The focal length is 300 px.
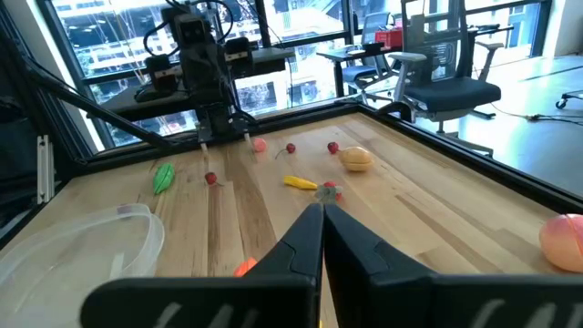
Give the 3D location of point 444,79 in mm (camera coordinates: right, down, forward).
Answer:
(1052, -608, 2077)

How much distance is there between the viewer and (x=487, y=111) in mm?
2992

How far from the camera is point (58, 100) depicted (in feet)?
2.114

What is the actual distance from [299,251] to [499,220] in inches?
14.60

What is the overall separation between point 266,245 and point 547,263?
0.294 metres

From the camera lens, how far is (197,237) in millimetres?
405

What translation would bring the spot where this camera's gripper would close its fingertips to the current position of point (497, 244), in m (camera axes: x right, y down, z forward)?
(0.207, 0.067, 0.207)

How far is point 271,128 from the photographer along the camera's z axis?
77.2 cm

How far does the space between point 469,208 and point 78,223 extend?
0.594m

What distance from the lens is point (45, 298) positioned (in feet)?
1.121

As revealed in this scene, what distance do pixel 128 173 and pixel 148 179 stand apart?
0.079 meters

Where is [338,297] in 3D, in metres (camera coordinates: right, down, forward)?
(0.012, 0.036, 0.082)

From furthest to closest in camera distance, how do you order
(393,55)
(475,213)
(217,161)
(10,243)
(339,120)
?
(393,55)
(339,120)
(217,161)
(10,243)
(475,213)

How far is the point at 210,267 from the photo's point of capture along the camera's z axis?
0.349 metres

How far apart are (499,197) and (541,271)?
0.127 meters

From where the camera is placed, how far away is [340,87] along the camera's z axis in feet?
9.323

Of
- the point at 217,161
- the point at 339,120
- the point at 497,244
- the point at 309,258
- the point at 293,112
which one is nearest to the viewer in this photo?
the point at 309,258

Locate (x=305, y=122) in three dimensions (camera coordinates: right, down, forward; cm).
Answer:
(2.6, -11.5, 79.1)

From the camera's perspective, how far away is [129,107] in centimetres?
107.6

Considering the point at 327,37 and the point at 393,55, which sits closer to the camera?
the point at 393,55

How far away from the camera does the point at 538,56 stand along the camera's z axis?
4.075m

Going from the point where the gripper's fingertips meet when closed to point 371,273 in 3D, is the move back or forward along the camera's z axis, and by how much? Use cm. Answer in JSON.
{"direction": "back", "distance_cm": 5.0}

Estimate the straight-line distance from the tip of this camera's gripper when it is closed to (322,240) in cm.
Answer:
3.0

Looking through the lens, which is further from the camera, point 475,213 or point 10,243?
point 10,243

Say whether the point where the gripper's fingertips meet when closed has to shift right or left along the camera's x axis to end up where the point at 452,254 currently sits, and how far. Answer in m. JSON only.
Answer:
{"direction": "right", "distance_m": 0.156}

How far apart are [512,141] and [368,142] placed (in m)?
2.411
